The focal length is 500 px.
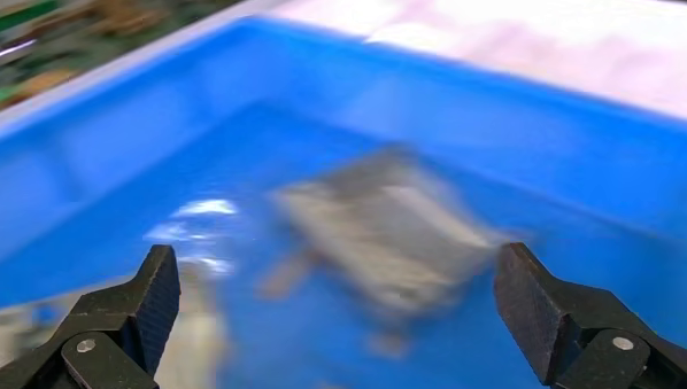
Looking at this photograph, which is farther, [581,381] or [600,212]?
[600,212]

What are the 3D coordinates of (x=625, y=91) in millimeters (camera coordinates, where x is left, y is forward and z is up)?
(-253, 480, 93)

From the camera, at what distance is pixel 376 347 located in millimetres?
263

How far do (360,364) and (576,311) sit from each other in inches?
6.07

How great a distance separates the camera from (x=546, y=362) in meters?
0.13

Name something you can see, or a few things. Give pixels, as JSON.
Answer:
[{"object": "blurred plate", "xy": [386, 238]}]

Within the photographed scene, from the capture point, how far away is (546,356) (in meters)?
0.13

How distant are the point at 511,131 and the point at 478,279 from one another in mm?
121

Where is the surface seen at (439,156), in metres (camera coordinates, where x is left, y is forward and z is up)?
(-0.074, 0.405, 0.029)

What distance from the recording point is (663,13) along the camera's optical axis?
612 millimetres

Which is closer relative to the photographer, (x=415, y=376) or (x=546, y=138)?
(x=415, y=376)

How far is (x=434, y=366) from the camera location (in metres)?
0.25

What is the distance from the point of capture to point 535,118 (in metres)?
0.35

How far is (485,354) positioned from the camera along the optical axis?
25.7cm

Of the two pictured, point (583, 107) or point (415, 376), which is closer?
point (415, 376)

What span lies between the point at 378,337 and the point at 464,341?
0.04 meters

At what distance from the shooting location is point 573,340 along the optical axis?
117mm

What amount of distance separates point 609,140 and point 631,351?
25.3cm
